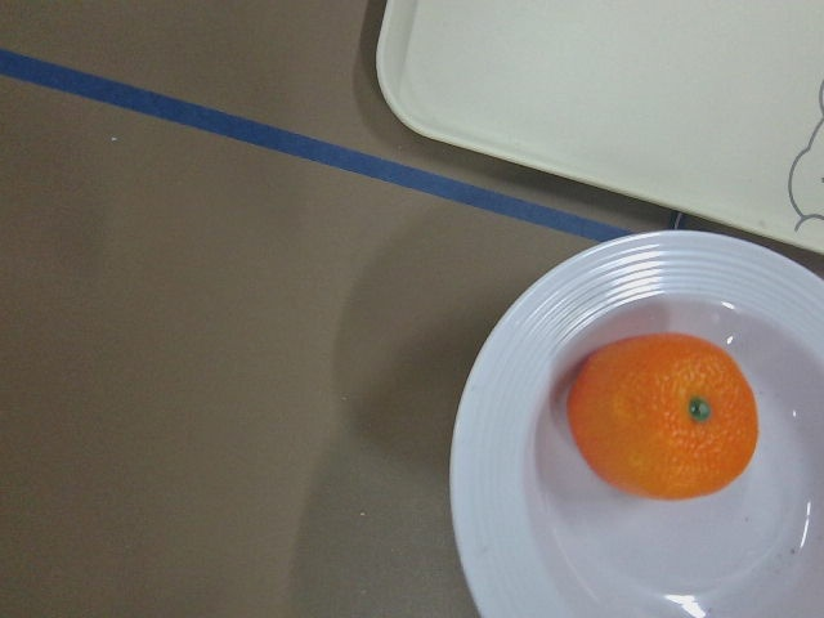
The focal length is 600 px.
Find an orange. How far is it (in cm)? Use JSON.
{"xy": [662, 412], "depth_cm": 24.0}
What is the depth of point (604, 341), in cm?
26.1
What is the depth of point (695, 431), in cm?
23.8
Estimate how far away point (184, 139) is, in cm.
26.9
